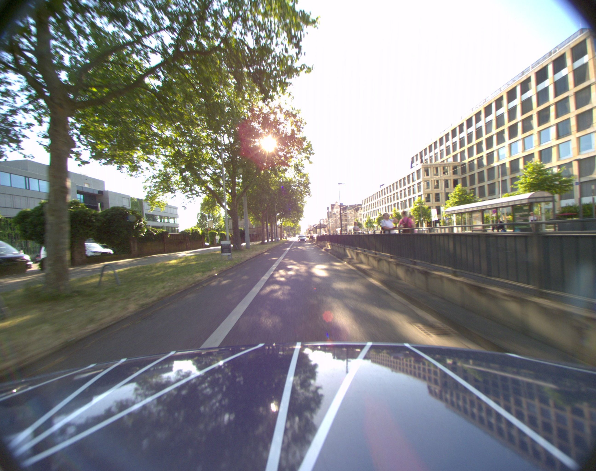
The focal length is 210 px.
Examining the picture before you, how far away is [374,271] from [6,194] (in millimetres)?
60321

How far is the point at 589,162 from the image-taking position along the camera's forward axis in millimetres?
33534

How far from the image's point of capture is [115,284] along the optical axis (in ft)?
25.0

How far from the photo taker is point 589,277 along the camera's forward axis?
206cm

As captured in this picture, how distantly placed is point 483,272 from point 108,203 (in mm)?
74817

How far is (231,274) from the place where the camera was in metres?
9.31

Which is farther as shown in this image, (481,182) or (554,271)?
(481,182)

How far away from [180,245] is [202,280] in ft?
74.1

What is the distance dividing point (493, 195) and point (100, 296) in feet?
228

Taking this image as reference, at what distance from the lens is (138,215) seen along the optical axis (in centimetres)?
1931

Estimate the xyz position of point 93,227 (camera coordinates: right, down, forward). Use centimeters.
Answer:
(-1478, -77, 1503)

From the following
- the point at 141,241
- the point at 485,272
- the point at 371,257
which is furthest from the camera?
the point at 141,241

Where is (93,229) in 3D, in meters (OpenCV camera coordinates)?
(-15.00, -0.59, 15.27)

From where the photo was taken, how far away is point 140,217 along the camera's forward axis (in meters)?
19.5

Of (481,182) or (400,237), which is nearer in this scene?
(400,237)

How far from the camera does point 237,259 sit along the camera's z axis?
1411 cm

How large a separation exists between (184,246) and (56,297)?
2406 centimetres

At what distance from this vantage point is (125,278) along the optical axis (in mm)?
8915

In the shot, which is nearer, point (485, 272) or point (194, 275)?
point (485, 272)

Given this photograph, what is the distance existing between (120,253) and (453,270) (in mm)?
23734

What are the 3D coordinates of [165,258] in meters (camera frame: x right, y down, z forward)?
(-11.62, 1.77, 18.19)

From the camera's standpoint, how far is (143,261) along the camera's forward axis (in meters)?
16.2

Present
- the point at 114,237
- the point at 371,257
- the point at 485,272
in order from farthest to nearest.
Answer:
1. the point at 114,237
2. the point at 371,257
3. the point at 485,272
